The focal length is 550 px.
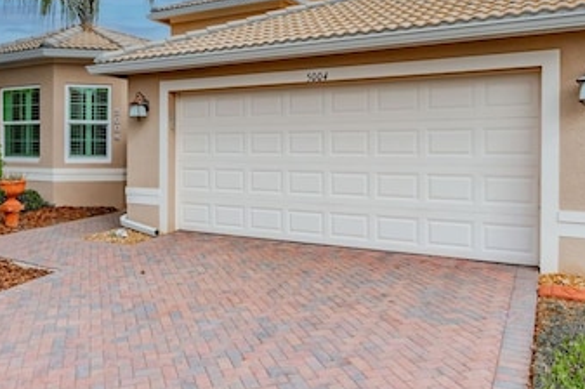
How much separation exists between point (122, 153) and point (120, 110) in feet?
3.80

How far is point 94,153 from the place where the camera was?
13783 mm

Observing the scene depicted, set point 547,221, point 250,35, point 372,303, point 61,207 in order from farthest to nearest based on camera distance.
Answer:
point 61,207
point 250,35
point 547,221
point 372,303

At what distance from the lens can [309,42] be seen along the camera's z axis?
8.16 meters

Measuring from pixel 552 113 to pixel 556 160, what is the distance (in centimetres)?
58

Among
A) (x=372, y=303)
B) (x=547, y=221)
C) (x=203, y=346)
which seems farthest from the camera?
(x=547, y=221)

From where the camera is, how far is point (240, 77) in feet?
30.1

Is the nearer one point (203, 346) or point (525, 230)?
point (203, 346)

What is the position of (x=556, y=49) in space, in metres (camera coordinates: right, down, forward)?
(3.21, -1.82, 7.35)

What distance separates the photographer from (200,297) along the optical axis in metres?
6.35

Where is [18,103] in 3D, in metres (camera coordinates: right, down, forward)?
(-7.40, -2.44, 13.83)

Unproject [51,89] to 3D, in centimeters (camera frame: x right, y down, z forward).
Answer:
(-612, -266, 1312)

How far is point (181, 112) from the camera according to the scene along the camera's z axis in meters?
9.85

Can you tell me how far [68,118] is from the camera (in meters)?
13.4

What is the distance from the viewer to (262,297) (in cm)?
638

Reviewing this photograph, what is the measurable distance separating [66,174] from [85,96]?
2086 millimetres

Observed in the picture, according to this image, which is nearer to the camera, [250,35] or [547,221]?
[547,221]

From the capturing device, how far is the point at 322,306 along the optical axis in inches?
241

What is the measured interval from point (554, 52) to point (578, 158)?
4.39 ft

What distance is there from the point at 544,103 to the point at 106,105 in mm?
10294

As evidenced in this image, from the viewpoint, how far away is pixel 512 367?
4813 millimetres

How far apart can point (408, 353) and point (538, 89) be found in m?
4.34
